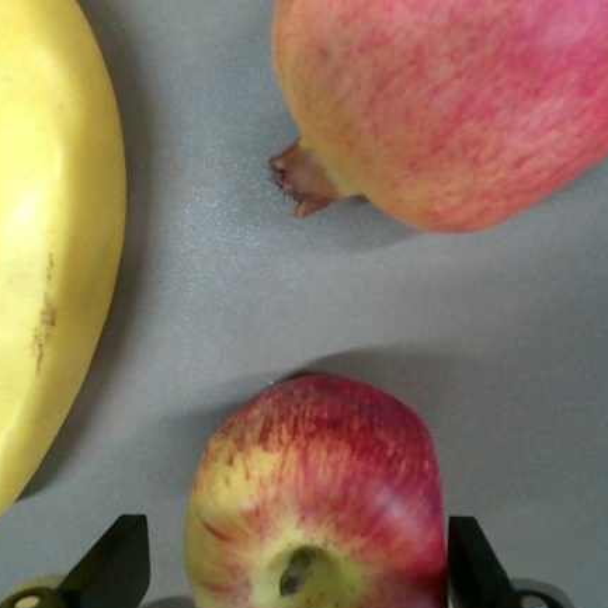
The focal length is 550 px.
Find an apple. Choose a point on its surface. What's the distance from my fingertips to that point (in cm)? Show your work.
Where the fingertips would meet: at (297, 548), depth ~ 16.4 cm
Apple: at (316, 539), depth ~ 12.1 cm
Forward = object depth - fingertip depth = 12.1 - 16.4 = -4.3 cm
Right of the fingertips ~ 0.7 cm
Down from the fingertips ~ -1.8 cm
Straight-line distance = sqrt(forward**2 + right**2 + down**2) = sqrt((-4.3)**2 + 0.7**2 + (-1.8)**2) = 4.7 cm
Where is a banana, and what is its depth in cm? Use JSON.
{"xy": [20, 73], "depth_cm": 12.6}
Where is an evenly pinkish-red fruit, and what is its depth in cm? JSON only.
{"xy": [450, 111], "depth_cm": 8.8}
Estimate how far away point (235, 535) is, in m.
0.121
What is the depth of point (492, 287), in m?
0.163
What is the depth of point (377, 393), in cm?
15.1
